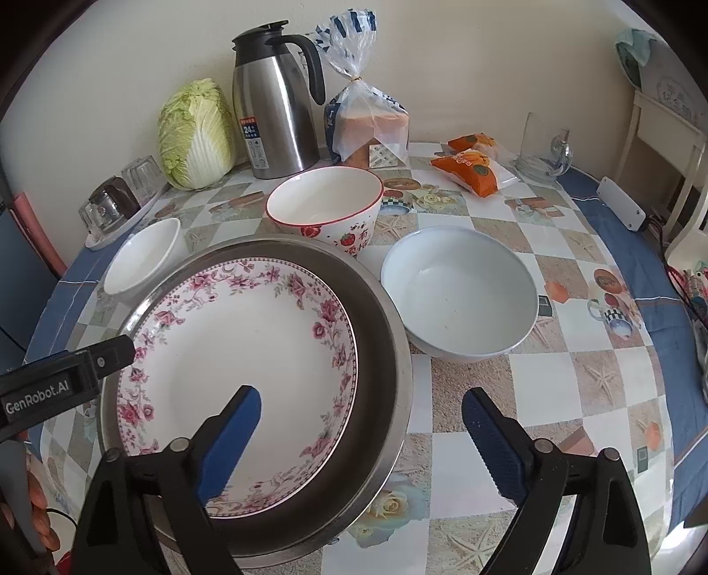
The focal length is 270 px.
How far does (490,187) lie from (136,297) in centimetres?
44.5

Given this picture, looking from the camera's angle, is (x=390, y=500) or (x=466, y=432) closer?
(x=390, y=500)

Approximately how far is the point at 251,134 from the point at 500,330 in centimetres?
43.2

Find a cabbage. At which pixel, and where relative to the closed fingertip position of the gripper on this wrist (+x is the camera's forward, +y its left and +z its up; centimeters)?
[197,133], offset (18.5, 26.6, 33.0)

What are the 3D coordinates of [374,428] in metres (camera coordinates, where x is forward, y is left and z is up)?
(0.122, -0.008, -0.056)

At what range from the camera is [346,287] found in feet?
0.572

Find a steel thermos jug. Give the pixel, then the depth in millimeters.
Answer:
[275, 106], 310 millimeters

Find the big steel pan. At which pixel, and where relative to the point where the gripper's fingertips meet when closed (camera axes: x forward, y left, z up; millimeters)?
(381, 336), offset (21, -11, 23)

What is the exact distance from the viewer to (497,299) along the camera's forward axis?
0.193m

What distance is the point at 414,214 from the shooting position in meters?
0.307

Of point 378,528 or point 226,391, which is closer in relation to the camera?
point 378,528

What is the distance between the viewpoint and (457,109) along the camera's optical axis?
392 mm

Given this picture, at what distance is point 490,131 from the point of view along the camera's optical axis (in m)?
0.413

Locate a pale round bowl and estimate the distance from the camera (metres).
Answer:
(460, 292), 0.209 metres

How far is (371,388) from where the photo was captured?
0.134 m

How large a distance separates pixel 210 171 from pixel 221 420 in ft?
1.543

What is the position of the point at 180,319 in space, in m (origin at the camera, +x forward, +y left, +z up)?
(0.190, 0.147, -0.006)

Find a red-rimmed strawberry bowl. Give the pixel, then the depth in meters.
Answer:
(325, 208), 0.304 meters

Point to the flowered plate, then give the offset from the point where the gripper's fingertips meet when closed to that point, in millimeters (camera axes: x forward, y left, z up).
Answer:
(239, 350), offset (56, 89, 9)

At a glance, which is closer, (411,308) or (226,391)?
(226,391)

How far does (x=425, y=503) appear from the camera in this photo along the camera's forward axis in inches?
5.52

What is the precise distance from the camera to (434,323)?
205 mm

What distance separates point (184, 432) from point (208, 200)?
391 mm
